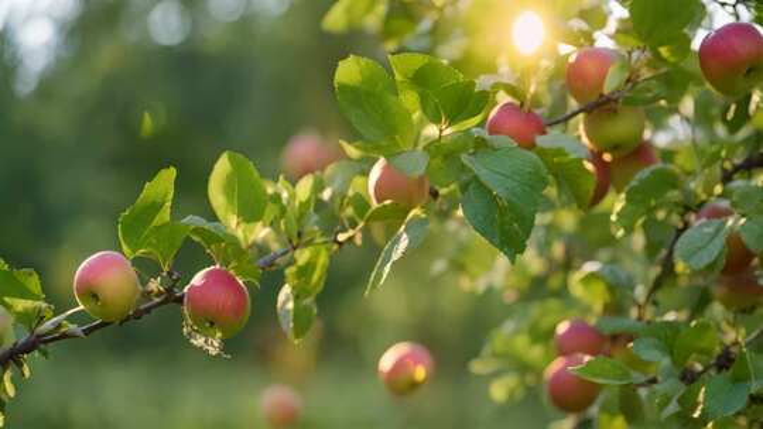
If you measured the apple near (732, 240) with a tape, what would you get along its longest side, in m?
0.07 meters.
the red apple near (732, 58), width
[m]
0.06 meters.
What's the range from the camera to the red apple near (732, 58), in m?
1.40 meters.
